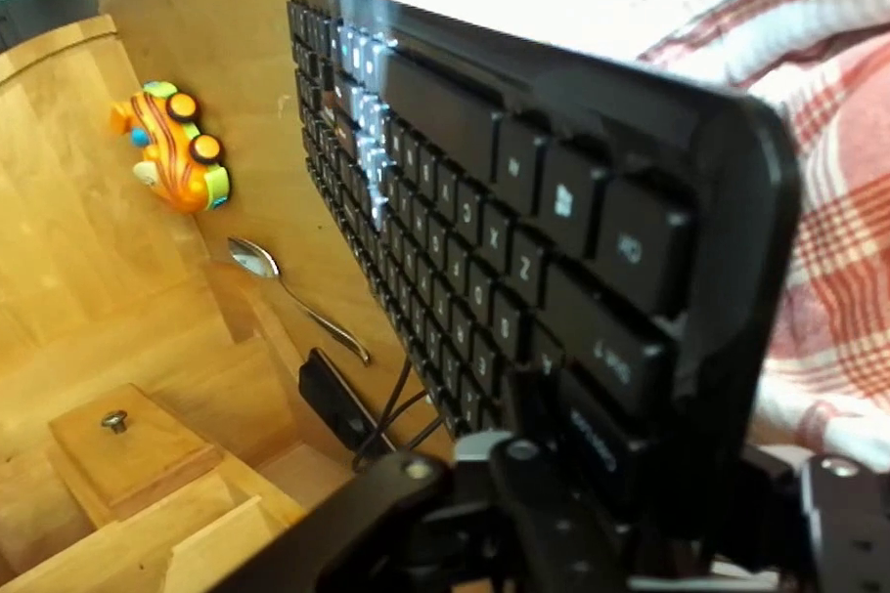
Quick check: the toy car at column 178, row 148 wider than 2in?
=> Yes
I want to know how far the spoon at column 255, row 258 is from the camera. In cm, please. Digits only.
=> 70.6
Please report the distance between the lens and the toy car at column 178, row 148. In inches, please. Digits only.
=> 26.0
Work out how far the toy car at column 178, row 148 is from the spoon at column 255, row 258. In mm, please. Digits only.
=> 121
